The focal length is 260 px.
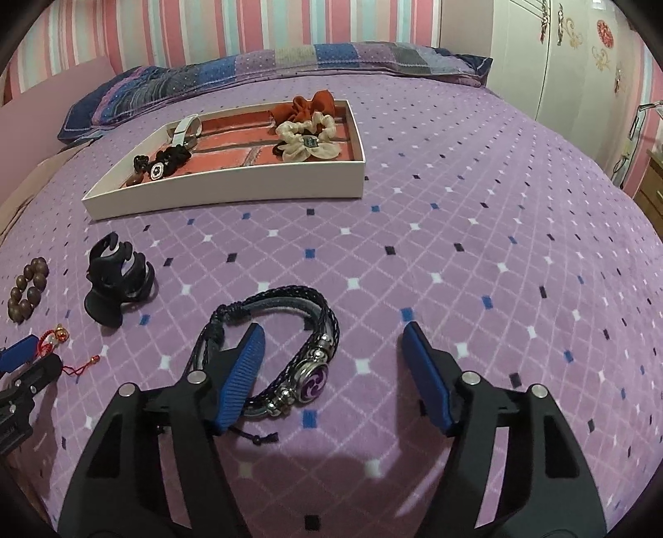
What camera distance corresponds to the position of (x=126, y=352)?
0.11 meters

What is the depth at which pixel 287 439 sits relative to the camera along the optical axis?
91 mm

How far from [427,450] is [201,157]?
1.222 feet

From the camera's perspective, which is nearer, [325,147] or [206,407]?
[206,407]

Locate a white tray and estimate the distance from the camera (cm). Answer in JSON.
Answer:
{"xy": [232, 186], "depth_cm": 20.0}

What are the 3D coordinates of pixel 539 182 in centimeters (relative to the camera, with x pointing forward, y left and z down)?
(24.3, -27.8, -10.8)

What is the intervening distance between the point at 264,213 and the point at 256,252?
4.6cm

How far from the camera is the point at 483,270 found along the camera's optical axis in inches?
5.92

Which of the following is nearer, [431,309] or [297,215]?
[431,309]

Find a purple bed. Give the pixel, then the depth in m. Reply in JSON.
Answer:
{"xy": [477, 215], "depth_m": 0.192}

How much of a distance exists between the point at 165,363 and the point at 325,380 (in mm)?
88

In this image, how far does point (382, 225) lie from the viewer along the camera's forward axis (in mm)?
188

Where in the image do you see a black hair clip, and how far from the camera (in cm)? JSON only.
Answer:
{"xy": [115, 282], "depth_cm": 11.3}

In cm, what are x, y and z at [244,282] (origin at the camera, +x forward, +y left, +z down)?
(15.0, 5.2, 1.2)

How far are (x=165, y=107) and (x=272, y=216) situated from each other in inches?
40.28

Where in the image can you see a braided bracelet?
(290,351)

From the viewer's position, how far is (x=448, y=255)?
162 millimetres

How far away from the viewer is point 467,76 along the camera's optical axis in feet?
2.67

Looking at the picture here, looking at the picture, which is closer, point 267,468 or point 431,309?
point 267,468

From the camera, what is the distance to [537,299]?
12.9cm

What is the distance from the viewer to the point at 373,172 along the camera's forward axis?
0.25m

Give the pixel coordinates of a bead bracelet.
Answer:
(27, 289)
